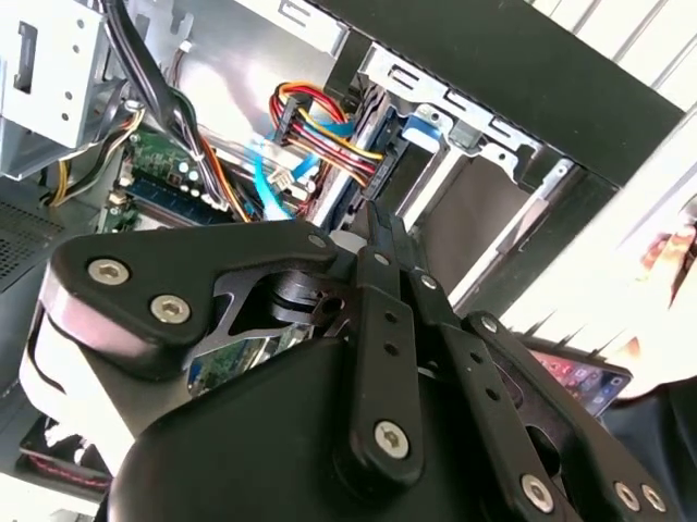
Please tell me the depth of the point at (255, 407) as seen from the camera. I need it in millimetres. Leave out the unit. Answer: 67
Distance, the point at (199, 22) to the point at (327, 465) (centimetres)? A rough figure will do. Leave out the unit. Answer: 33
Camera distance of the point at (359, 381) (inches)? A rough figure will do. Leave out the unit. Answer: 3
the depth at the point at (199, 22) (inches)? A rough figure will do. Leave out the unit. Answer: 12
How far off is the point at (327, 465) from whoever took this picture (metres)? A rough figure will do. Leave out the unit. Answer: 0.06
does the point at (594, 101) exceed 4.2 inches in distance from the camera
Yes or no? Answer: Yes
